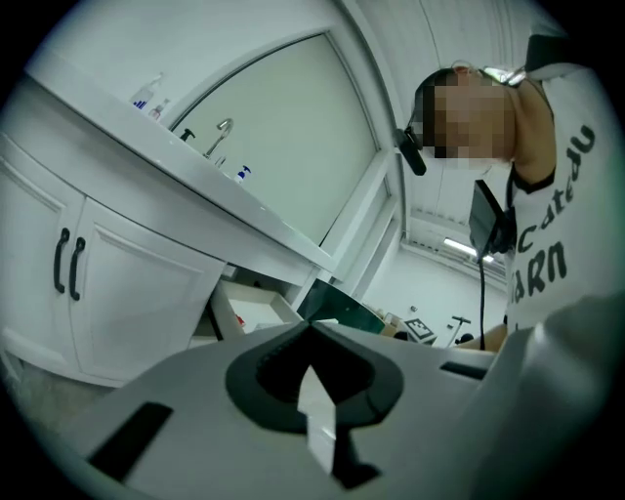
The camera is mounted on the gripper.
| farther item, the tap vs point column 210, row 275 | tap |
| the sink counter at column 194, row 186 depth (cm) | 17.2 |
